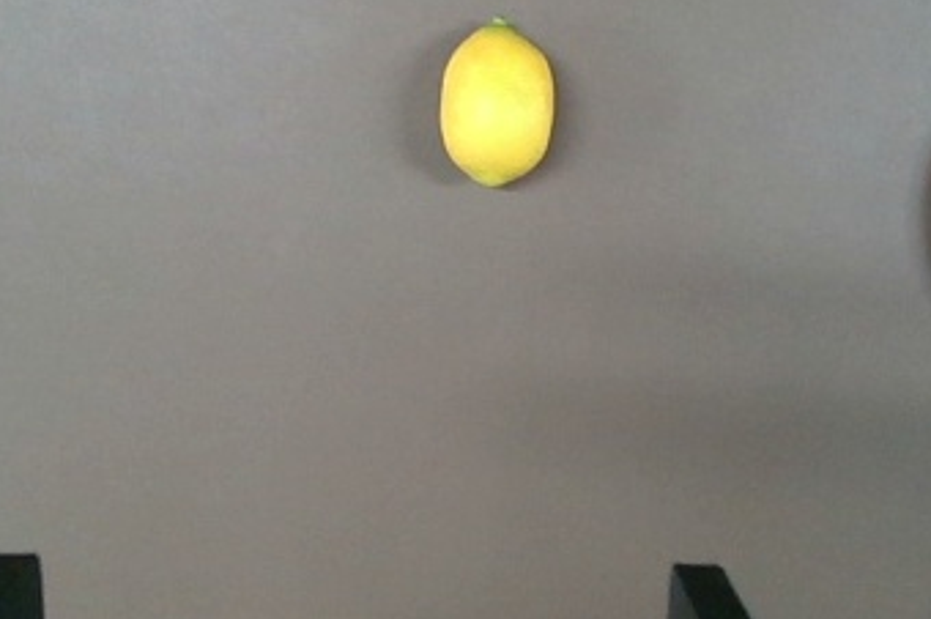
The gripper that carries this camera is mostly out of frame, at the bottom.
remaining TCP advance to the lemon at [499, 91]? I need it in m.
The lemon at [499, 91] is 0.412 meters ahead.
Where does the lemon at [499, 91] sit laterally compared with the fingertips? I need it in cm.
About 4.9 centimeters to the right.
